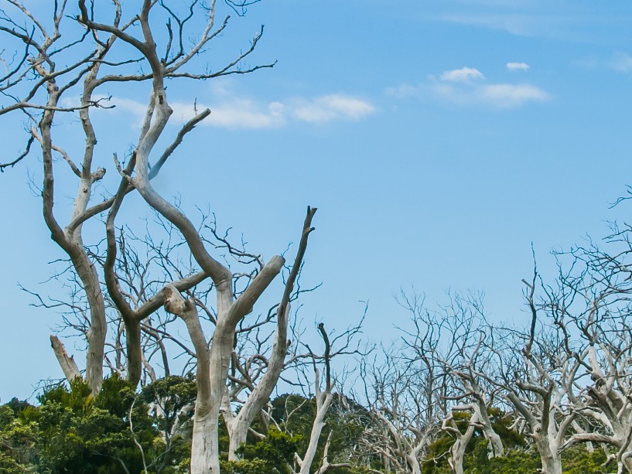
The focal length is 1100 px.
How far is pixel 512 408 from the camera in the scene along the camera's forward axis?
210 feet

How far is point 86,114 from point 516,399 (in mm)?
23949

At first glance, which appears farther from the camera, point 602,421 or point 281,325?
point 602,421

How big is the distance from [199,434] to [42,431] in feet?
11.7

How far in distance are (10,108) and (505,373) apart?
46769mm

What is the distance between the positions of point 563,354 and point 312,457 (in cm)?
2373

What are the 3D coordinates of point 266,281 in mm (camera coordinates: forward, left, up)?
(18904, 828, -753)

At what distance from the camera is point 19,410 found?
25520mm

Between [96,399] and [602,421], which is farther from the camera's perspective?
[602,421]

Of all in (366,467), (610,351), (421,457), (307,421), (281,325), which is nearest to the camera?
(281,325)

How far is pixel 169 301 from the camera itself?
19986 millimetres

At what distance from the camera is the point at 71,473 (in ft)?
71.4

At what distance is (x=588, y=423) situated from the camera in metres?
55.6

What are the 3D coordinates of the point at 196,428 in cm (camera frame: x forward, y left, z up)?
(1978, 210, -341)

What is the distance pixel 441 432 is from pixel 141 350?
44973 mm

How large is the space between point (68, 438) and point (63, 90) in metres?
6.58

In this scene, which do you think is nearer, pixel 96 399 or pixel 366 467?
pixel 96 399

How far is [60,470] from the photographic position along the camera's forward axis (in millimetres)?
21644

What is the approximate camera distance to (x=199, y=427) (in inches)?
777

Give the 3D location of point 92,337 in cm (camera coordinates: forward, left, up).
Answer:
(2560, 507, -230)

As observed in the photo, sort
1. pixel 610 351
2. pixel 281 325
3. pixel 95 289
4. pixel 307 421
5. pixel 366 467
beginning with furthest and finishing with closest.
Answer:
pixel 366 467 → pixel 307 421 → pixel 610 351 → pixel 95 289 → pixel 281 325

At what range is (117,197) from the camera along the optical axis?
81.4 feet

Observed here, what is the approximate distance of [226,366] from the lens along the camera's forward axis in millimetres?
20034
